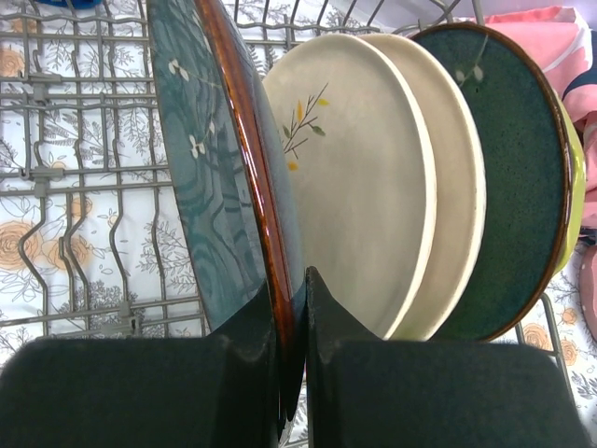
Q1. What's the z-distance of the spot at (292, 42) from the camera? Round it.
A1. roughly 38 centimeters

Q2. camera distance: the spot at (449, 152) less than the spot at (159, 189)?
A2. yes

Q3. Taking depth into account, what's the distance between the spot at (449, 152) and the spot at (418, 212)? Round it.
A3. roughly 3 centimeters

